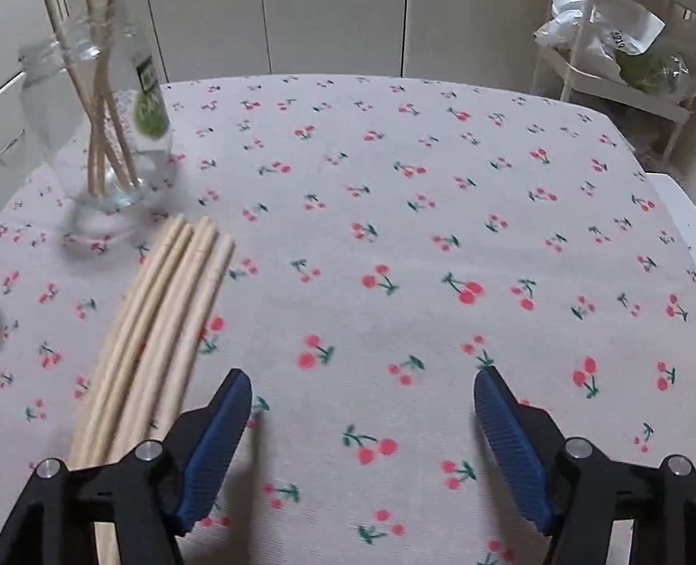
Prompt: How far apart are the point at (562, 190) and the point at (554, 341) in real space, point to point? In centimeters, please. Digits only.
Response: 10.7

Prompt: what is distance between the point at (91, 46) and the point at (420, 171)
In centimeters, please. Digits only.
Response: 20.0

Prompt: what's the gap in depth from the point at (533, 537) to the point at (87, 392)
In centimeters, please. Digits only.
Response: 3.7

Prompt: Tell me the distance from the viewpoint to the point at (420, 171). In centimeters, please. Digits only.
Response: 21.0

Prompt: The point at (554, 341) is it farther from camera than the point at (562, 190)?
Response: nope

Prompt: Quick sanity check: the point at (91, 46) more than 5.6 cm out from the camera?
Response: yep

